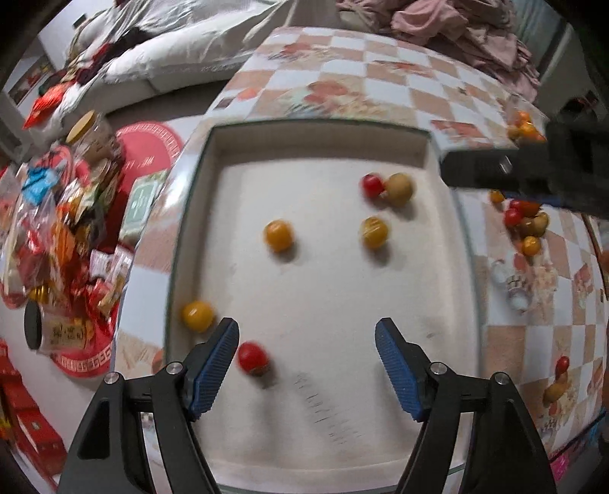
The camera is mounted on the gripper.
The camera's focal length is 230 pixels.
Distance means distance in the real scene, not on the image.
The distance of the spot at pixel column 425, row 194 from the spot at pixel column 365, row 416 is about 19 cm.
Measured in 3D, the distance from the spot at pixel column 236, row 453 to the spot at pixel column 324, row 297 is 14 cm.
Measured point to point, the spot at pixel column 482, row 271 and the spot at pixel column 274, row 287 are 19 cm apart.
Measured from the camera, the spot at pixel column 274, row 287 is 17 cm away.
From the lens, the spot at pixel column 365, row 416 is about 14 cm away.
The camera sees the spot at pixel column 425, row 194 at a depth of 19 cm.
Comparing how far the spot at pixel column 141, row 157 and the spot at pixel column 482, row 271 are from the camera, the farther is the spot at pixel column 141, row 157.
